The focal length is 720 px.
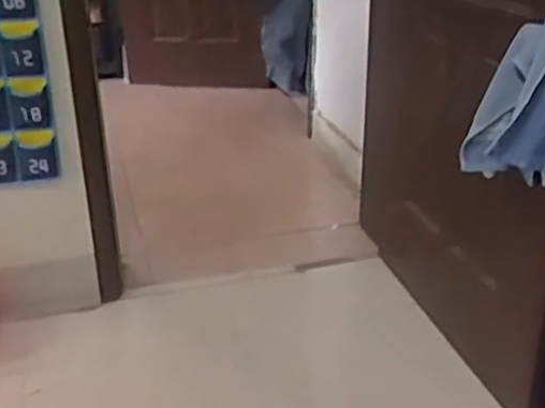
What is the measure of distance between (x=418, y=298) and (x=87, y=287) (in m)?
0.942

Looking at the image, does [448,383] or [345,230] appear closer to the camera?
[448,383]

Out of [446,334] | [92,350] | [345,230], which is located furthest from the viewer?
[345,230]

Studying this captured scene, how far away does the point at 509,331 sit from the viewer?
1.664 metres

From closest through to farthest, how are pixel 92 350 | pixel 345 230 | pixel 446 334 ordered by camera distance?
pixel 446 334, pixel 92 350, pixel 345 230

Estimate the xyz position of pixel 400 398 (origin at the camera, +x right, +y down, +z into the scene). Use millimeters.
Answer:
(314, 478, 1756)

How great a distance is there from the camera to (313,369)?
6.119ft

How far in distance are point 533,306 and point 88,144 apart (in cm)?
117.1

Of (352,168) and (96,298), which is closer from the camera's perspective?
(96,298)

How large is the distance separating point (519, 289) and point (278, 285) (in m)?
0.782

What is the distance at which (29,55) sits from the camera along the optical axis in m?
1.744

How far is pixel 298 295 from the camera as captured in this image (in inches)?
83.52

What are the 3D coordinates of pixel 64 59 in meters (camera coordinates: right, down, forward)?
(-0.517, -0.361, 1.803)

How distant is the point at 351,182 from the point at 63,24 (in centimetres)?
136.9

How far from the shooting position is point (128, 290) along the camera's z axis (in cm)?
217.3

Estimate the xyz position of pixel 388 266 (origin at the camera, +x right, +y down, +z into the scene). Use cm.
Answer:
(35.4, 18.9, 218.3)

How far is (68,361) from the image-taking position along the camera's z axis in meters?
1.954

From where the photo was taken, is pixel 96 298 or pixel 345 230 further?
pixel 345 230

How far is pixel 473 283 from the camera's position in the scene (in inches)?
64.95

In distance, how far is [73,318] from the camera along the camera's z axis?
2.043 m

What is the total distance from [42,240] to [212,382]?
60.1 cm

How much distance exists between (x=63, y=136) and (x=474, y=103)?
104.6 centimetres

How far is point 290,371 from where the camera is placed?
1872mm
